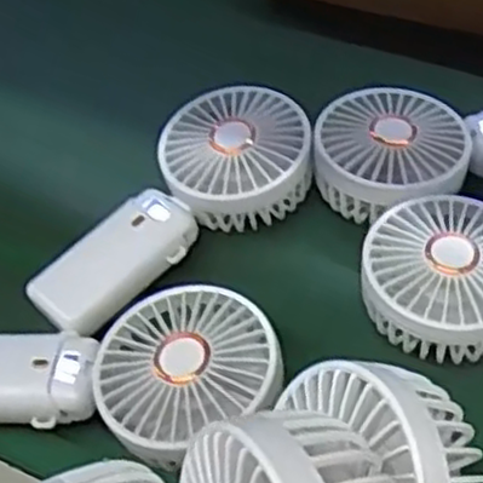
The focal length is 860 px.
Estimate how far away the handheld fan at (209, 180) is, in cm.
49.1
